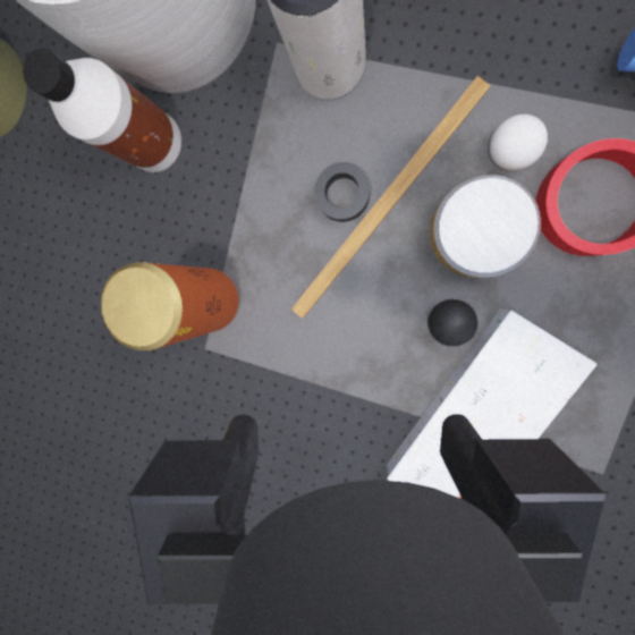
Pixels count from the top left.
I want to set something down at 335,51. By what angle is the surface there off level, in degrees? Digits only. 90
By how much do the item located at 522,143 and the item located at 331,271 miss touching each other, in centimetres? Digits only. 3.0
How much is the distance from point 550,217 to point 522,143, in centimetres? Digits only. 6.6
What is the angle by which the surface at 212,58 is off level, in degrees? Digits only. 83
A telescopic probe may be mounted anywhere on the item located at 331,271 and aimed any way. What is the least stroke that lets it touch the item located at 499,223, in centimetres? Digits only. 3.2
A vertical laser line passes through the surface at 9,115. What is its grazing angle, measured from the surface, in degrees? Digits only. 0
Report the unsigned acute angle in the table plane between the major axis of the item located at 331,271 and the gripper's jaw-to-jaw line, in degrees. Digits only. 50
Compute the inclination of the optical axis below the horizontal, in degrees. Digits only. 79
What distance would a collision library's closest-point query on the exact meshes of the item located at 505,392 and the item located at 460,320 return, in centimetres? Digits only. 1.1
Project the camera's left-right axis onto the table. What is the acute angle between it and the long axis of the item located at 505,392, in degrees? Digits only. 58
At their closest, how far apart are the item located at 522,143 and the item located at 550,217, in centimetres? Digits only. 1.7
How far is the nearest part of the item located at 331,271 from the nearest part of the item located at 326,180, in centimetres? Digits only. 0.5
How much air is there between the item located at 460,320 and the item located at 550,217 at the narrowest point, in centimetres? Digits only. 9.1
